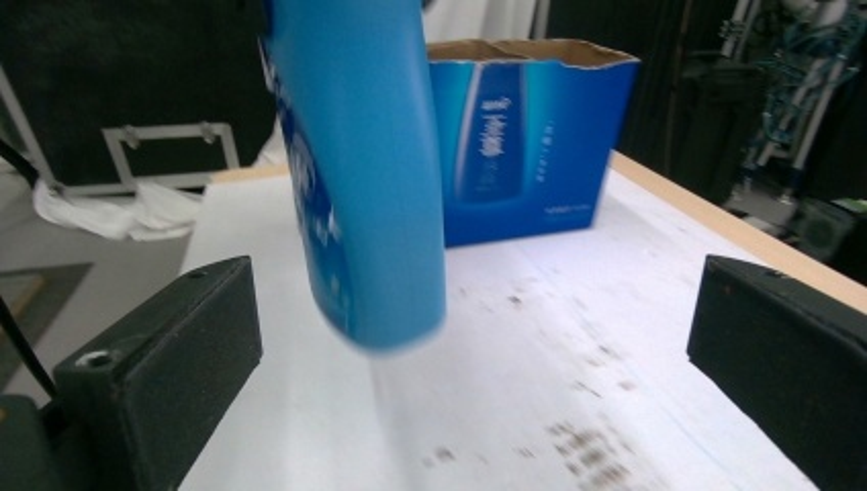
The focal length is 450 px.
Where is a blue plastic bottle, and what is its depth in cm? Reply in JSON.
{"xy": [344, 46], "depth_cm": 11.2}
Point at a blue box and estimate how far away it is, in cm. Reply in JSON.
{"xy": [530, 97], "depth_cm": 35.1}
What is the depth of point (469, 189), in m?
0.380
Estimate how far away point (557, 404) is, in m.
0.266
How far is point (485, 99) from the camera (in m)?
0.342
